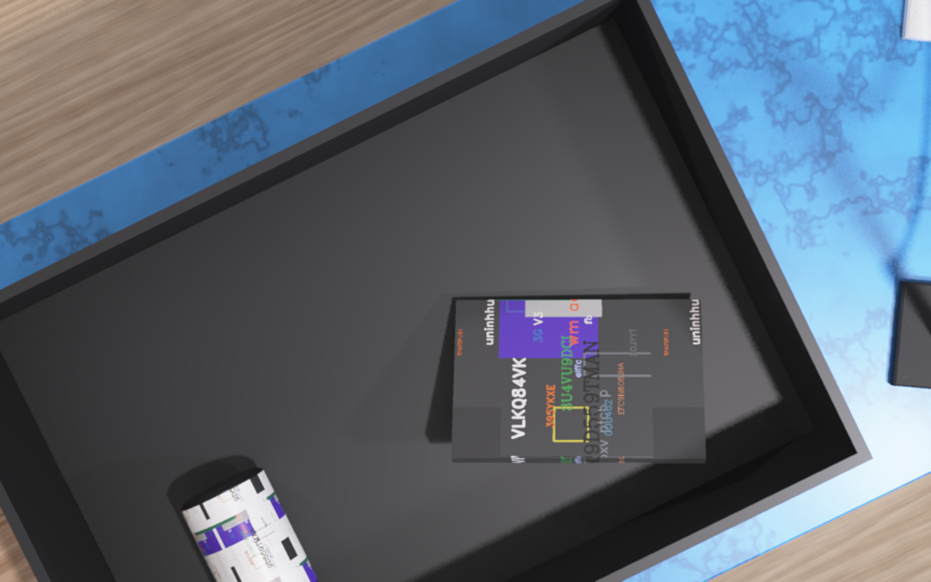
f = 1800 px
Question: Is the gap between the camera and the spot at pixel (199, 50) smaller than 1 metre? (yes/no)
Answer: No

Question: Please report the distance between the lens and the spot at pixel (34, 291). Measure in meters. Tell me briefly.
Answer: About 1.38 metres from the camera.

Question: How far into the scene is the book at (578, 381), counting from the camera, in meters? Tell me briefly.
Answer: Roughly 1.45 metres.

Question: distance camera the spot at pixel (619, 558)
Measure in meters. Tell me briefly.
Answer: Around 1.38 metres.

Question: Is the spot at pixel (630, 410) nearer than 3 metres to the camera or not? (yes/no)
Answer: Yes

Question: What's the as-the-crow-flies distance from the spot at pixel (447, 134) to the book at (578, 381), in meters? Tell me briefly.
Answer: Roughly 0.23 metres in a straight line.

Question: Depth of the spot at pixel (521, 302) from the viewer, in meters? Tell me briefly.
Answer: 1.49 metres or so.

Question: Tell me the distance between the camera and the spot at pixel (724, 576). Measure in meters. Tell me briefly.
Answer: The spot at pixel (724, 576) sits about 2.22 metres away.

